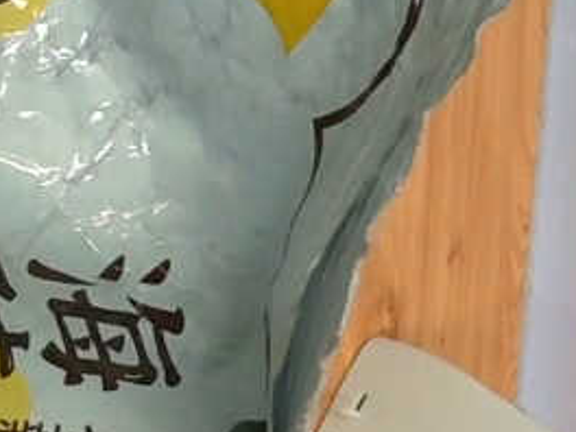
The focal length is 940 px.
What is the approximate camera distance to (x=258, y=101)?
13.5cm

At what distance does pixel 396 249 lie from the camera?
22.10 inches

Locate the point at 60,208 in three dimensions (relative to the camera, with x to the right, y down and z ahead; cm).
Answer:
(-3.4, -0.1, 14.3)

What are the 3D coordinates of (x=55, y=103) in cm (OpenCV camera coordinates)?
(-3.3, -1.6, 13.9)

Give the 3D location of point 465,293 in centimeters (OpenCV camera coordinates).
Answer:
(11.9, 5.2, 61.9)

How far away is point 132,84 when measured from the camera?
0.455ft

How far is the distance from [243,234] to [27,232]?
33 mm

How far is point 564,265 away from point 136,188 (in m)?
0.578

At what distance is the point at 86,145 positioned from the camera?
141 millimetres

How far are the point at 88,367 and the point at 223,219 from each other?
0.116 feet

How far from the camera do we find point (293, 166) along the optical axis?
0.449 ft

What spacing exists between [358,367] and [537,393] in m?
0.219

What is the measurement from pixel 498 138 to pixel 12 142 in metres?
0.516

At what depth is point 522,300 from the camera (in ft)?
2.201

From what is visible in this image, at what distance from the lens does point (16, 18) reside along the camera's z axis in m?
0.136

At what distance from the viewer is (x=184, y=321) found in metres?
0.149

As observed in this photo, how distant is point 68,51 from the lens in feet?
0.453
